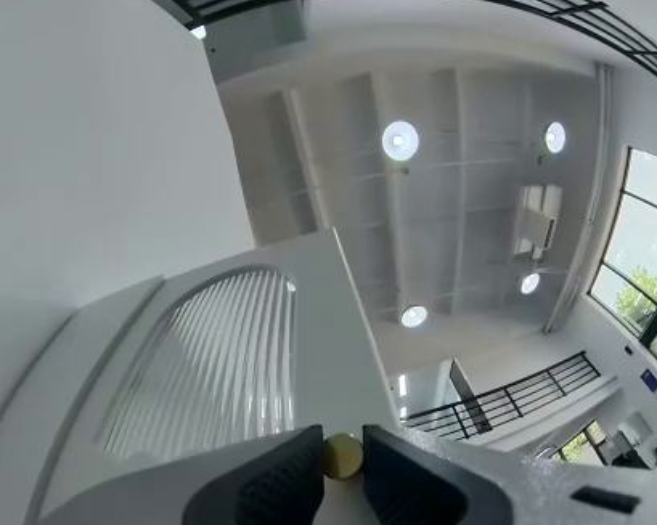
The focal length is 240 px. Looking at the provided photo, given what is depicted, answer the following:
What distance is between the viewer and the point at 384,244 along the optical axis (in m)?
5.118

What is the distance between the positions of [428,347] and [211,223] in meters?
6.177

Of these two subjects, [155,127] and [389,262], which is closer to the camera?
[155,127]

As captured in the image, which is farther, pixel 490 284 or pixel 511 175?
pixel 490 284

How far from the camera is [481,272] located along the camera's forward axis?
5.385 m

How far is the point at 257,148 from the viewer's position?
418.8 cm

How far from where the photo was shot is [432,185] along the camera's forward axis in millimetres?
4561

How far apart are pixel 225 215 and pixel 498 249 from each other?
19.399ft

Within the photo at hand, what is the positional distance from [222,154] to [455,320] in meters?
6.475

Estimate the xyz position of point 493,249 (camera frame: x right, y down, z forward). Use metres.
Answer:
(3.865, -0.431, 5.088)

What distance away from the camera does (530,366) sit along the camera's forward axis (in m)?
4.390

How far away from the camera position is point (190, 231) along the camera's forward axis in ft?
3.036

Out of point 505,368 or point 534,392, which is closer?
point 534,392

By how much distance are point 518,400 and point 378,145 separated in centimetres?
583.1

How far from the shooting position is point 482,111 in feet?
12.805

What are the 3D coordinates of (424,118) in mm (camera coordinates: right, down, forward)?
(1682, -2672, 4032)

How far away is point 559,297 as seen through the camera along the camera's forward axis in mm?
4443

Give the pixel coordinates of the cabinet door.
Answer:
(212, 368)
